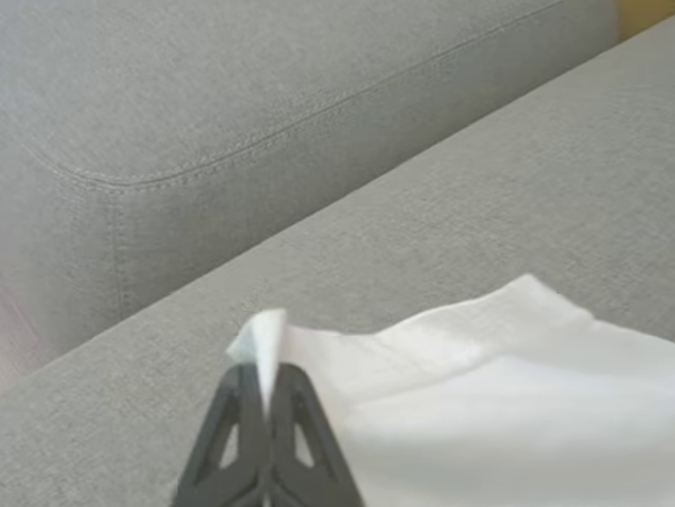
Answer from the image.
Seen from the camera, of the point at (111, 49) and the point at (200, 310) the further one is the point at (111, 49).
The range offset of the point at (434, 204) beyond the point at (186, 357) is 69 mm.
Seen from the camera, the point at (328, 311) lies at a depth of 264 mm.
